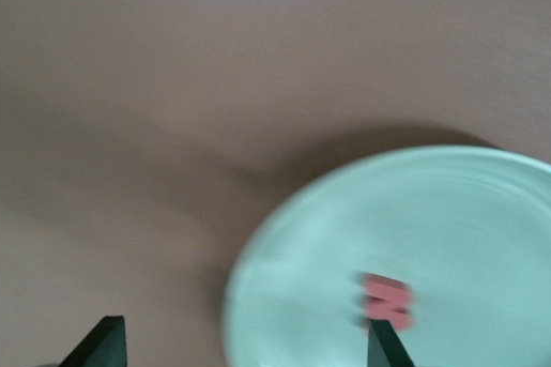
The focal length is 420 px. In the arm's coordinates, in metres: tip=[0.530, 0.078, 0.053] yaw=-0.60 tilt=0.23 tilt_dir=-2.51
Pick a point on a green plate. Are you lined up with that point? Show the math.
Green plate: at (286, 273)
Where the gripper would land: (261, 271)
Error right in the image ≈ 0.012 m
Error up in the image ≈ -0.005 m
Image right, in the arm's axes = (cos(yaw), sin(yaw)) = (cos(-0.60), sin(-0.60)) = (0.825, -0.565)
Image up, in the arm's axes = (-sin(yaw), cos(yaw)) = (0.565, 0.825)
Move = error right × image right + error up × image up = 0.012 × (0.825, -0.565) + (-0.005) × (0.565, 0.825) = (0.007, -0.011) m
Goal = tip + move = (0.530, 0.078) + (0.007, -0.011) = (0.537, 0.067) m
Distance to move = √(0.007² + (-0.011)²) = 0.013 m
Lined up (within 0.02 m)? 0.013 < 0.02, so yes
